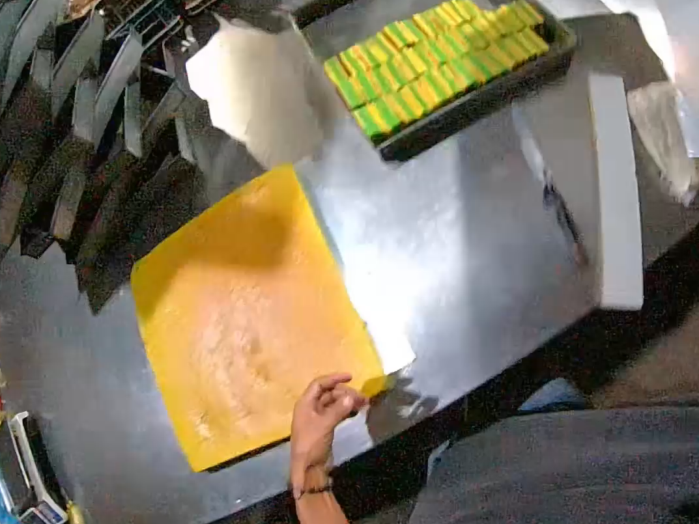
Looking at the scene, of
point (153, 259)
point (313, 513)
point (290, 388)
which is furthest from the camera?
point (153, 259)

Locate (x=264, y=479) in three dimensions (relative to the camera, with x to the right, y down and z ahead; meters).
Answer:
(-0.170, 0.374, 0.623)

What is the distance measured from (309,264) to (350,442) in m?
0.288

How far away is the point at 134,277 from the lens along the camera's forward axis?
0.737 m

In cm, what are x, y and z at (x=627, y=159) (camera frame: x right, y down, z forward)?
(45.4, -17.5, 53.4)

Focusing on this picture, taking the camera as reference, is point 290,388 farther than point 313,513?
Yes

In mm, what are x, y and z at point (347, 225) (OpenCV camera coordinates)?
(-4, -62, 688)

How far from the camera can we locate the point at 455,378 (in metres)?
0.566

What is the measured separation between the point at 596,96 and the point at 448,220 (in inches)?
14.26

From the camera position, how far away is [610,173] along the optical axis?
0.540 metres

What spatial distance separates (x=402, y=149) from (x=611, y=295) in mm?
418

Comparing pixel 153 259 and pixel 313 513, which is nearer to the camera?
pixel 313 513

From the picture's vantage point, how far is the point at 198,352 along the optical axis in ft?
2.162

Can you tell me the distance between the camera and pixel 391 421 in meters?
0.580

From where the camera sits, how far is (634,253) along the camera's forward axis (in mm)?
507

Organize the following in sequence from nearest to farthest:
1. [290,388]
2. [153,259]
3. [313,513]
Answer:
[313,513], [290,388], [153,259]

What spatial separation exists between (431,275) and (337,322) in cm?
16.2

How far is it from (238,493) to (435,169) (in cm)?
67.6

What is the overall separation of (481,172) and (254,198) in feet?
1.290

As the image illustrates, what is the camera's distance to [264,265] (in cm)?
65.7

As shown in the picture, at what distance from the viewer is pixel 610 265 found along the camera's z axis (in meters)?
0.518

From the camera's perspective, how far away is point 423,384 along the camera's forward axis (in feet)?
1.895
